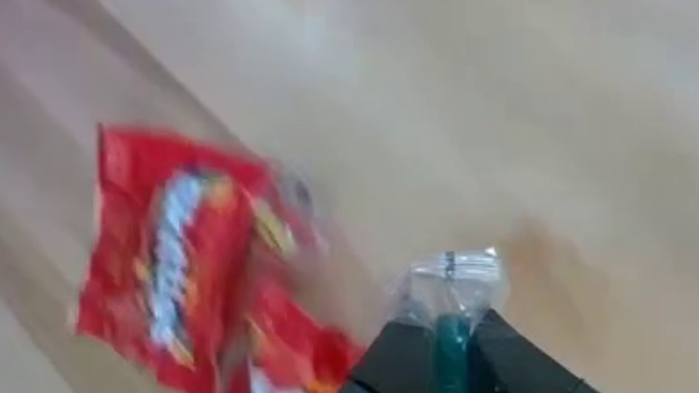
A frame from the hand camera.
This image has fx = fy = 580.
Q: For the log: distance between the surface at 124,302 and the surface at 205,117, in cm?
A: 7.1 centimeters.
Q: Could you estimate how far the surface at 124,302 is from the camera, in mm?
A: 210 millimeters.
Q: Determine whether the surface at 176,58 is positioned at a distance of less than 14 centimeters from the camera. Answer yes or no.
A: No.
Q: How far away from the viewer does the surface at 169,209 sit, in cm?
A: 19.7 centimeters.
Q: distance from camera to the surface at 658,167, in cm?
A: 13.9 centimeters.
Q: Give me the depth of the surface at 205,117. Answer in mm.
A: 205 millimeters.
